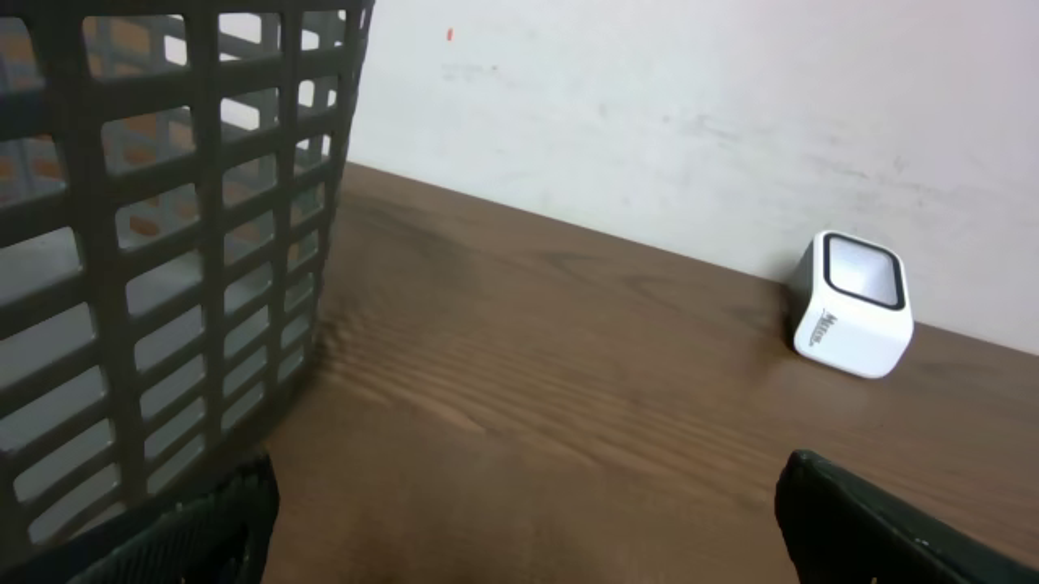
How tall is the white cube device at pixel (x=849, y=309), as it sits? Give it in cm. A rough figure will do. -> Around 9 centimeters
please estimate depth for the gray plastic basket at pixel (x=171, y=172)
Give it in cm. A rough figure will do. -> Around 14 centimeters
